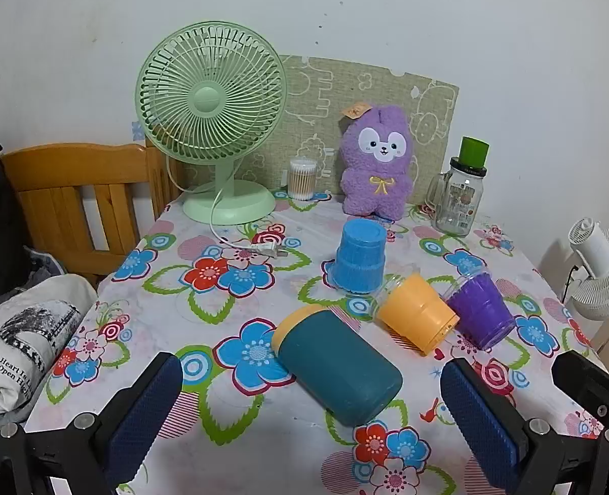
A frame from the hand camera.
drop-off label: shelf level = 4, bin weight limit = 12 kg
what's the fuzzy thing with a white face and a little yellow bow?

a plush toy

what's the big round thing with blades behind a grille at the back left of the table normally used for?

it's used to blow air around and keep people cool.

Would you say the cotton swab jar @ column 301, row 179 lies more than 1000 mm from where the camera is? (yes/no)

no

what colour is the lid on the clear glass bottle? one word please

green

How far off is the purple plush toy @ column 375, row 162 from whoever took this picture?

roughly 539 mm

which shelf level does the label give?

the label gives shelf level 4.

Is the teal cup @ column 339, row 366 further away from the camera than the blue cup @ column 357, row 257? (yes/no)

no

The wooden chair @ column 73, row 195 is how far from the camera?

roughly 620 mm

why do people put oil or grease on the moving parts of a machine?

it cuts down friction so the parts move smoothly and wear out more slowly.

